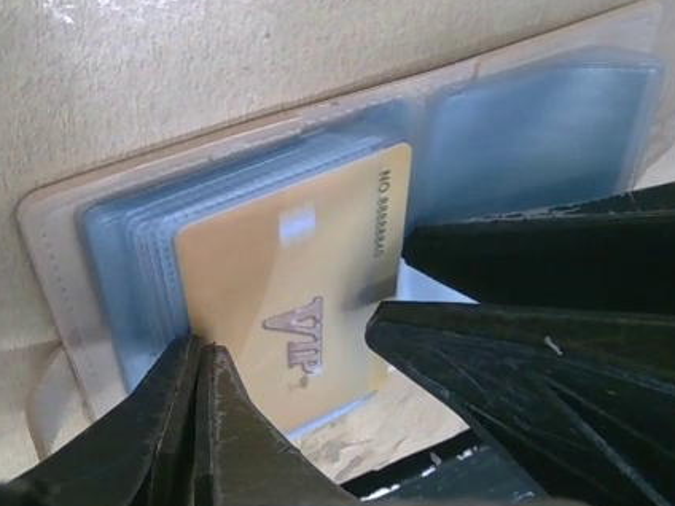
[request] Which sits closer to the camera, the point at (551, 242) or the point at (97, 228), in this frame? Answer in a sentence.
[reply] Comparing the point at (551, 242) and the point at (97, 228), the smaller distance from the camera belongs to the point at (97, 228).
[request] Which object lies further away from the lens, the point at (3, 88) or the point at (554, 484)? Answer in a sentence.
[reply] Of the point at (3, 88) and the point at (554, 484), the camera is farther from the point at (554, 484).
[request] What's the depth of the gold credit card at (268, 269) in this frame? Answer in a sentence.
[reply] Seen from the camera, the gold credit card at (268, 269) lies at a depth of 14.7 cm.
